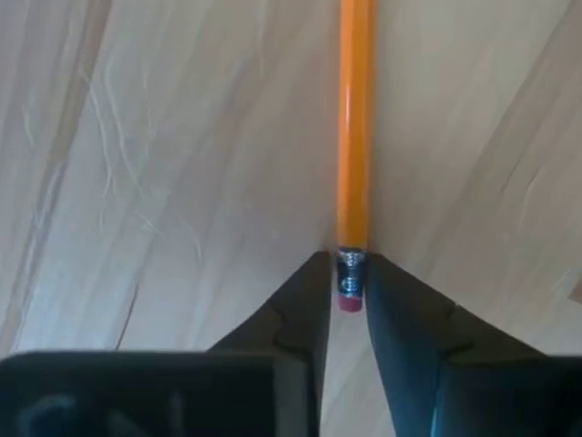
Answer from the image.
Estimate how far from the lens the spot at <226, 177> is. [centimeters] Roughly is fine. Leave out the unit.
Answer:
8
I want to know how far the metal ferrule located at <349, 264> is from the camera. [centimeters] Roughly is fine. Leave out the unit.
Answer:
9
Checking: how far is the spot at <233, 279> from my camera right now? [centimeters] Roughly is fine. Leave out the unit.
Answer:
9
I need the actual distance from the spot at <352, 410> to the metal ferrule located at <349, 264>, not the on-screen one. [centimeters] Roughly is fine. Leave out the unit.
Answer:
5
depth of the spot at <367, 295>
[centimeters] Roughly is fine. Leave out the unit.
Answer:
10
